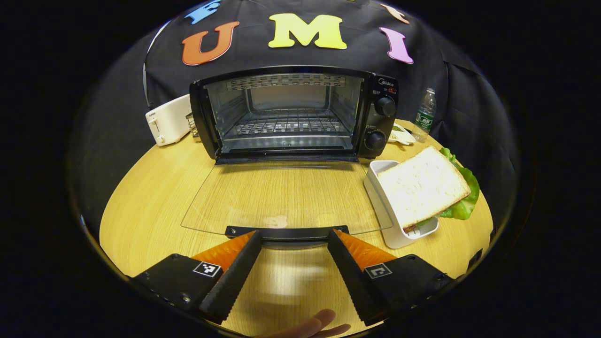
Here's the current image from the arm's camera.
Quick one: depth of the spot at (354, 111) in centimetres? Leave out the unit.
Answer: 22
Does the camera see the spot at (285, 91) from a shorter distance than the spot at (217, 196)?
Answer: No
Need to know the nearer one: the spot at (405, 95) or the spot at (338, 205).
Answer: spot at (338, 205)
How far off is the spot at (338, 205) from the spot at (405, 95) in centimetres? Leave out the unit.
Answer: 75
For my depth test, please say which of the spot at (287, 113) and the spot at (323, 126) is the farther object.
Answer: spot at (287, 113)
What's the distance between the spot at (287, 113) and the spot at (354, 111) in centimetres? Leave out the unit.
Answer: 21
Find the real distance, not the image one, between the spot at (217, 196) and the spot at (285, 91). Report lengths in centimetres. Leave out the unit.
Answer: 35
